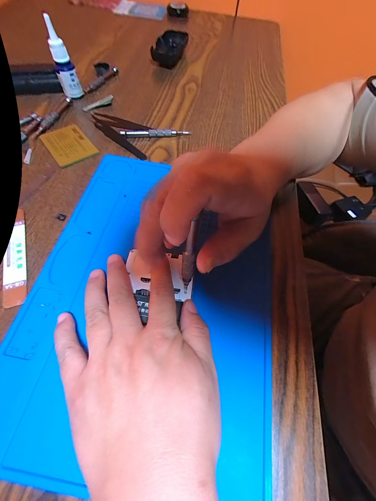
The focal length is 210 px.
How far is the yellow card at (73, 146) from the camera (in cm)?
30.4
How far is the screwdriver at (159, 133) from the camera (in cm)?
32.4
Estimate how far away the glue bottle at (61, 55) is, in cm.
32.4
